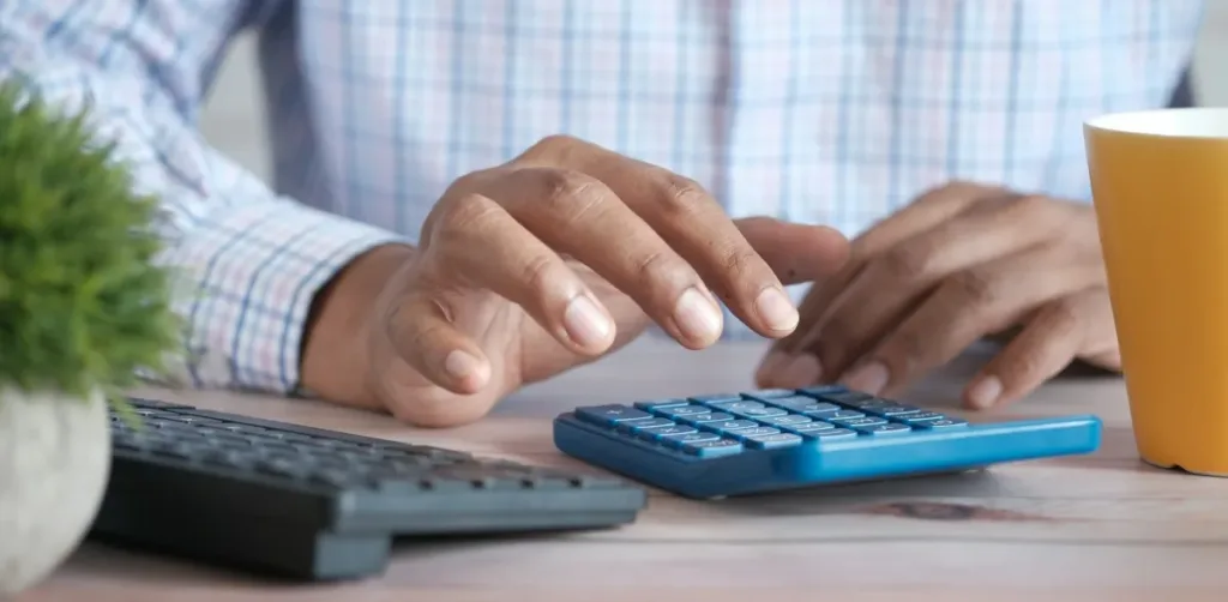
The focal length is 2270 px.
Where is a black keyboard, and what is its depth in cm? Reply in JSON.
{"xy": [321, 493], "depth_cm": 53.7}
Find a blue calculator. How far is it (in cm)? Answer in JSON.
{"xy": [801, 441], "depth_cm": 63.4}
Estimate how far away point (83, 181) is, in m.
0.513
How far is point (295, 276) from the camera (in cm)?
88.8
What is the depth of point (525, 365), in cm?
81.6
